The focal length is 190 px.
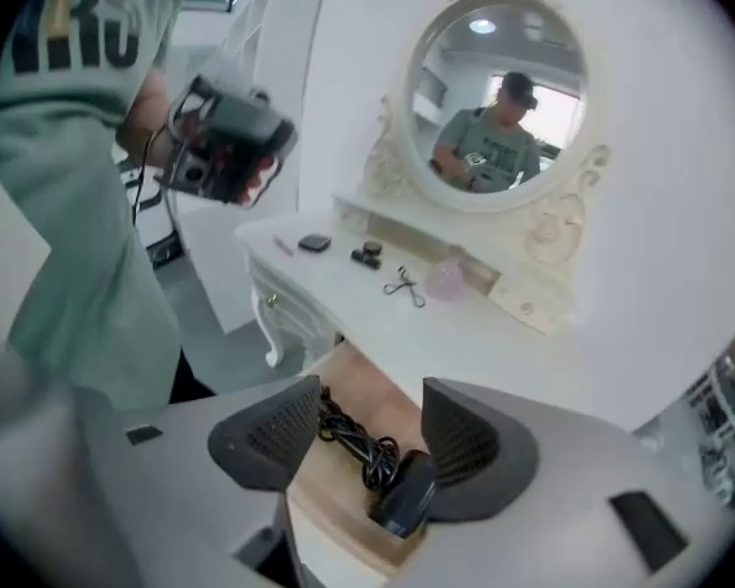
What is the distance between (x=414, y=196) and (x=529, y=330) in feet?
1.620

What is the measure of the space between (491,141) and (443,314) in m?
0.467

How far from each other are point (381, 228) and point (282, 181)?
0.750 metres

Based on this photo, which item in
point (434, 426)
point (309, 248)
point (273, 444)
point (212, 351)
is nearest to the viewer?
point (273, 444)

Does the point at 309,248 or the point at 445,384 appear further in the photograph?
the point at 309,248

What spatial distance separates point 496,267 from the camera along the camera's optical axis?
1.265 feet

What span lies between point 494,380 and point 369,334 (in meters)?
0.226

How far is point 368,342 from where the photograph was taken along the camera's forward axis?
0.323m

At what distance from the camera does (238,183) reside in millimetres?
482

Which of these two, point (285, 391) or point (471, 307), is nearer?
point (285, 391)

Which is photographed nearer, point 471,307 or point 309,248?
point 471,307

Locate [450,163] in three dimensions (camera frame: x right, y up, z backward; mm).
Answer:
(245, 378, -479)

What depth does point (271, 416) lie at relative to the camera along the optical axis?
0.067 metres

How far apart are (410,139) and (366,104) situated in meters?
0.228

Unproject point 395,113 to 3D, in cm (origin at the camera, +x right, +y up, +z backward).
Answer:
(8.7, 55.6, -46.5)

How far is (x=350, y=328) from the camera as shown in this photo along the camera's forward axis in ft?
1.120

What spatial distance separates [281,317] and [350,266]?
0.250 meters

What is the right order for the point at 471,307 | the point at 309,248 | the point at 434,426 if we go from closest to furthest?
the point at 434,426 → the point at 471,307 → the point at 309,248

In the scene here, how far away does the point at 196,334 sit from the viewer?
1317 mm

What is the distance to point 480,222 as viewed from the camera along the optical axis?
18.32 inches

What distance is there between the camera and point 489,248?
0.473 metres

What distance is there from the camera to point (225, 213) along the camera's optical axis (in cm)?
91.1

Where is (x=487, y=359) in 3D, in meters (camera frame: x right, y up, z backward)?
(0.210, -0.117, -0.306)
